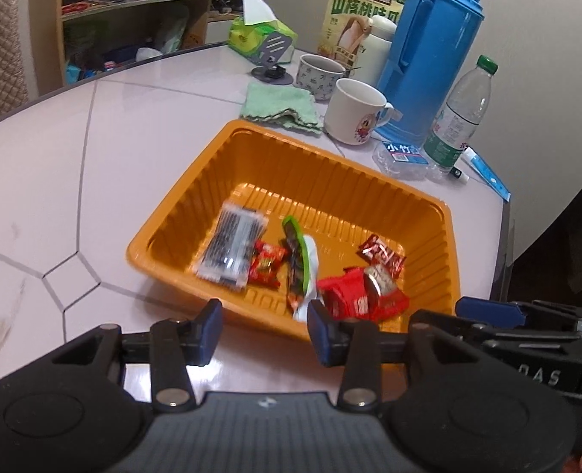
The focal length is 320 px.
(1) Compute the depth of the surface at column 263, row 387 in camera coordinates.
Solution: Roughly 23.8 cm from the viewpoint.
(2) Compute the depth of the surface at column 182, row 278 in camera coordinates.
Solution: Roughly 20.2 cm from the viewpoint.
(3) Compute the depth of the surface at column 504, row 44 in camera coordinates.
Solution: Roughly 72.3 cm from the viewpoint.
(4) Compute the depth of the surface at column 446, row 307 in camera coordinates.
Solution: Roughly 26.0 cm from the viewpoint.
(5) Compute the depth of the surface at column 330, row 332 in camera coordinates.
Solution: Roughly 10.6 cm from the viewpoint.
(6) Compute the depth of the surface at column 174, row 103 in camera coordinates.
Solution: Roughly 45.0 cm from the viewpoint.
